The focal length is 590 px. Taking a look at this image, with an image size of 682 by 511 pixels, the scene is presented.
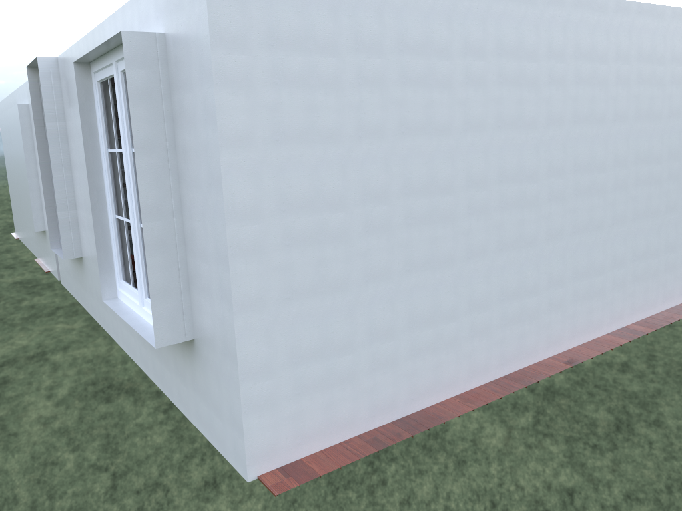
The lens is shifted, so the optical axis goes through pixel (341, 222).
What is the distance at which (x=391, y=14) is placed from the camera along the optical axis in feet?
12.3

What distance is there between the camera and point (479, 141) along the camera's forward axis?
14.1 feet

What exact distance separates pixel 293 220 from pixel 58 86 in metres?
4.60

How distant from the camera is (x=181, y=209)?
382cm

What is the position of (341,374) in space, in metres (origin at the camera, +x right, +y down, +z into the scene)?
(0.00, 0.98, 3.80)

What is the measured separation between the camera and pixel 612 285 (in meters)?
5.48

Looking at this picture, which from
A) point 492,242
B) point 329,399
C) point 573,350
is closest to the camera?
point 329,399

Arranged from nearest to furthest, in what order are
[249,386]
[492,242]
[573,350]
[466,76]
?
[249,386]
[466,76]
[492,242]
[573,350]

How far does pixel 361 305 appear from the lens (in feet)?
12.6

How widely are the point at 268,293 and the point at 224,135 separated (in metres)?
0.95

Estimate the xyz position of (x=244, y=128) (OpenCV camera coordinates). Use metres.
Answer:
(-0.53, -0.52, 3.25)

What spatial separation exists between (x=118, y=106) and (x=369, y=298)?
2.28 meters

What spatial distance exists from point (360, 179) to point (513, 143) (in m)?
1.46

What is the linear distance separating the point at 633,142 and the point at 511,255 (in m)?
1.86

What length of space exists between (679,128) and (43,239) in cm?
923

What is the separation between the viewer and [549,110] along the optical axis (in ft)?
15.5

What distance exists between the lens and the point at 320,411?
374cm

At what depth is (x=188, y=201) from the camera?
3.69 metres

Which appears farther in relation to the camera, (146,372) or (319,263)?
(146,372)

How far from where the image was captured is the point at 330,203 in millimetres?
3625

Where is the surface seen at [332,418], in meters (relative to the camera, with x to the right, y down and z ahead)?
(-0.05, 1.27, 3.80)

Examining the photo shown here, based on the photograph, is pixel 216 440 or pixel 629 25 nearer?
pixel 216 440

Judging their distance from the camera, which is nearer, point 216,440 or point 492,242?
point 216,440
